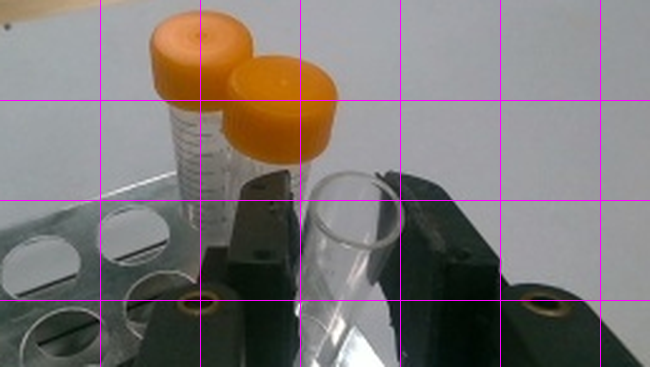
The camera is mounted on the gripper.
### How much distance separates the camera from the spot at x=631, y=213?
28 cm

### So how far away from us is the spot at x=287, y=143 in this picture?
10 cm

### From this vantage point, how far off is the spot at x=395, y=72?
33 cm

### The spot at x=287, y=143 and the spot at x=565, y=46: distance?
33 cm

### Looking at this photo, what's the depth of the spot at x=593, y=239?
26 cm

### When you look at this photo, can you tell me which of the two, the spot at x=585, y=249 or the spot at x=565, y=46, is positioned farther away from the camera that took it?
The spot at x=565, y=46

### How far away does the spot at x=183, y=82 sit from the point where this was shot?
11 cm

